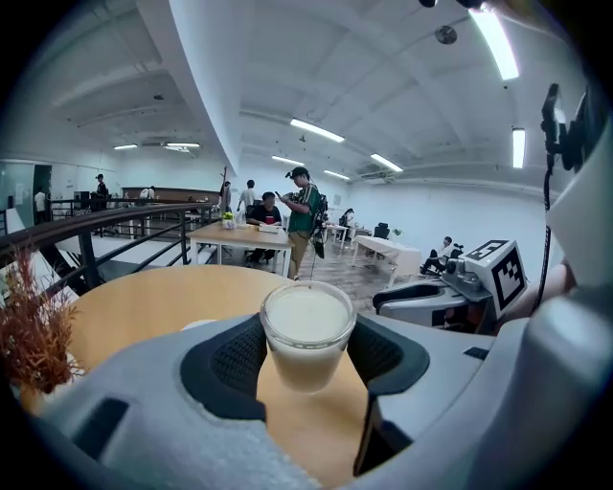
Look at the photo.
Q: What's the depth of the spot at x=411, y=167 in this frame?
A: Approximately 3.85m.
Q: Which of these is closer to the viewer: the spot at x=417, y=225 or the spot at x=428, y=165?
A: The spot at x=428, y=165.
Q: Point to the cup, then give the depth in metres.
A: x=308, y=329, 0.06m
